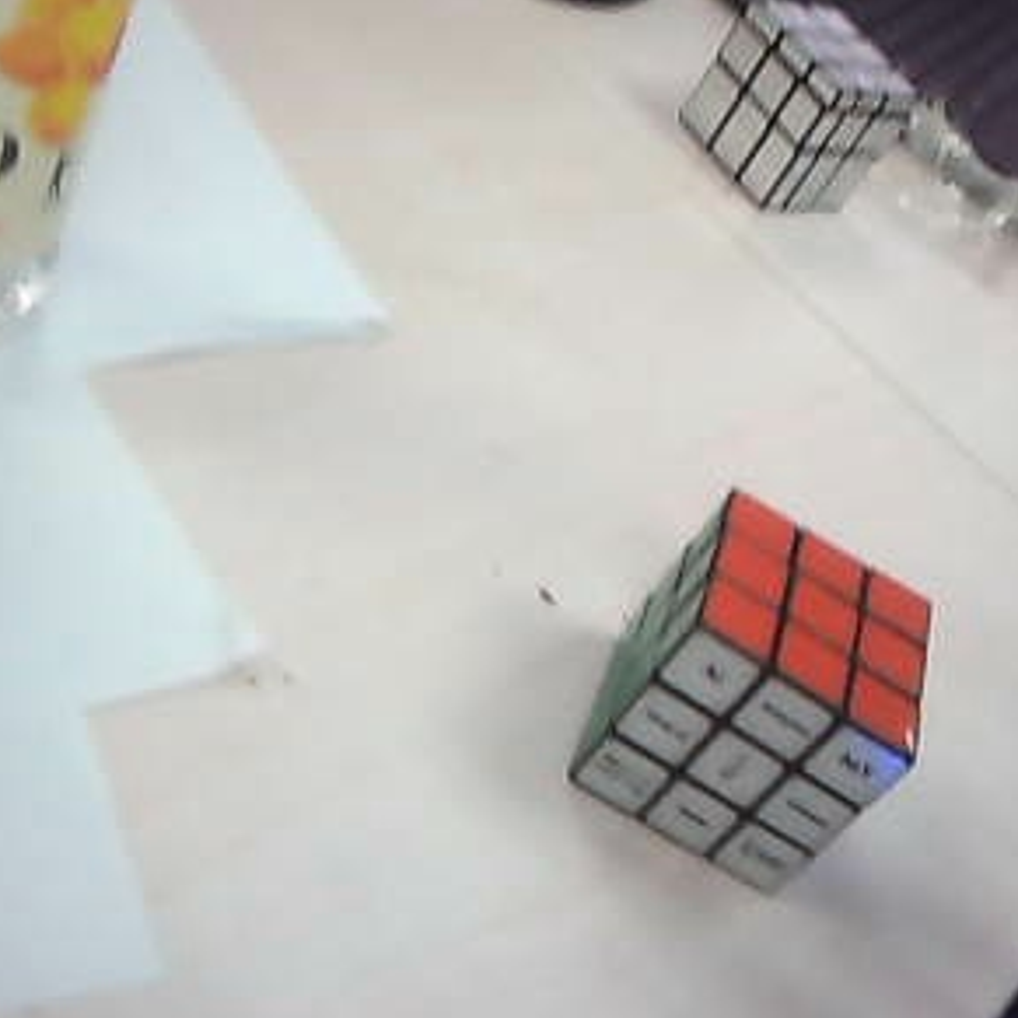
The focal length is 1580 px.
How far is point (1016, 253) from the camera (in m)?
0.732
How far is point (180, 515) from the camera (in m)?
0.357
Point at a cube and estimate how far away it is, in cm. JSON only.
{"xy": [750, 725], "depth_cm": 33.8}
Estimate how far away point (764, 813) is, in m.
0.352
